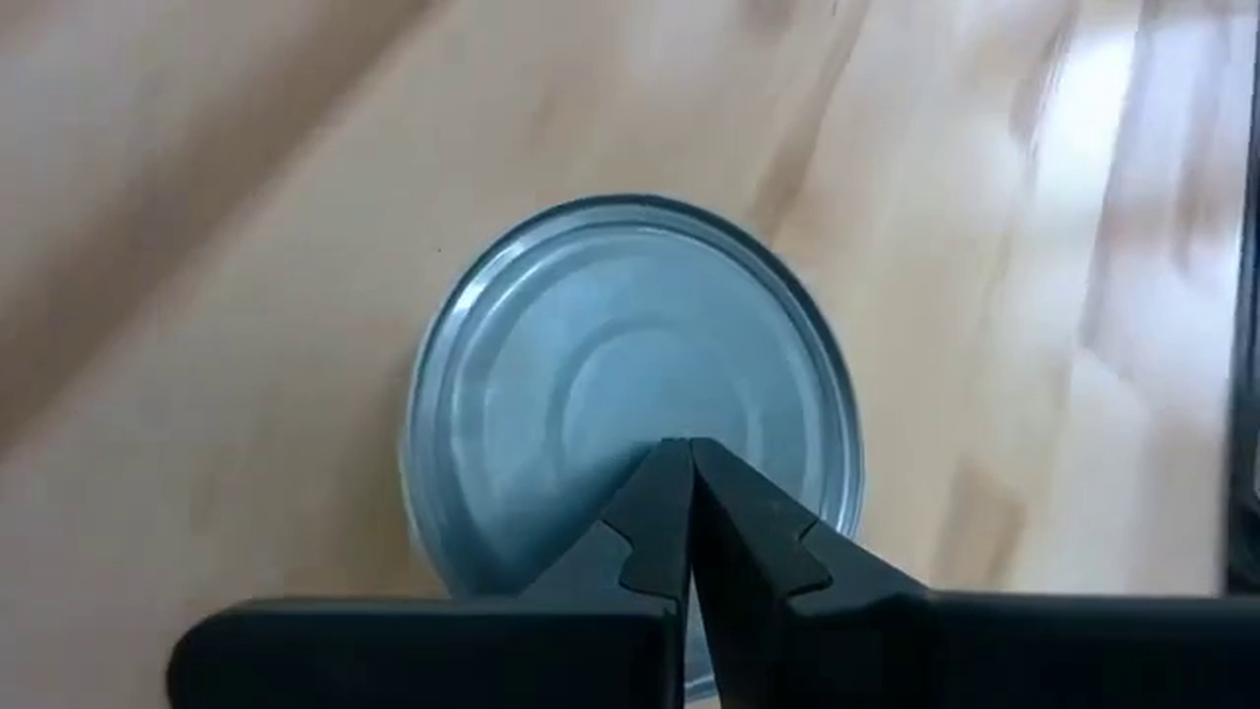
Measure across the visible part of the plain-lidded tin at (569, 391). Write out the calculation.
Actual span ≈ 8.3 cm
Edge pixels: (405, 419), (834, 347)
Span in the image = √((834 - 405)² + (419 - 347)²) = 435 px
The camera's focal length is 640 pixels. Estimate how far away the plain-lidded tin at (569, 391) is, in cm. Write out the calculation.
Distance = focal length × actual span / span in the image = 640 × 8.3 / 435 = 12.2 cm
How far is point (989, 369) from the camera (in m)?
0.184
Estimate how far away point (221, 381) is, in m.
0.106
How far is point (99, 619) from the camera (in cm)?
9.4
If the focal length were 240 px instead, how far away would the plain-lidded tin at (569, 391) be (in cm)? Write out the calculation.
Distance = focal length × actual span / span in the image = 240 × 8.3 / 435 = 4.6 cm
